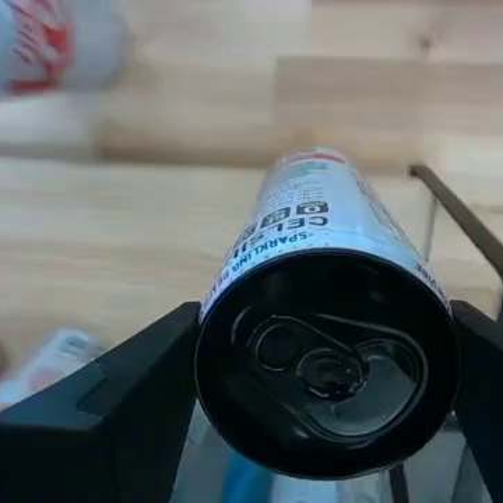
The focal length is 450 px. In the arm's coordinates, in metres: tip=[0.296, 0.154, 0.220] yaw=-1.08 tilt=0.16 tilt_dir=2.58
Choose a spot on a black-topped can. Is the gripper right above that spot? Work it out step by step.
Black-topped can: pixel (327, 356)
Where the gripper would land: (326, 329)
Gap right in the picture ≈ 0.001 m
Gap up in the picture ≈ 0.005 m, after correcting for the viewing angle (in raw pixels, the point is below the landing spot)
Picture right, in the arm's axes = (cos(yaw), sin(yaw)) = (cos(-1.08), sin(-1.08)) = (0.471, -0.882)
Picture up, in the arm's axes = (-sin(yaw), cos(yaw)) = (0.882, 0.471)
Move = gap right × picture right + gap up × picture up = 0.001 × (0.471, -0.882) + 0.005 × (0.882, 0.471) = (0.005, 0.001) m
Goal = tip + move = (0.296, 0.154) + (0.005, 0.001) = (0.301, 0.155) m
Length of the move = √(0.005² + 0.001²) = 0.005 m
Lined up (within 0.02 m)? 0.005 < 0.02, so yes
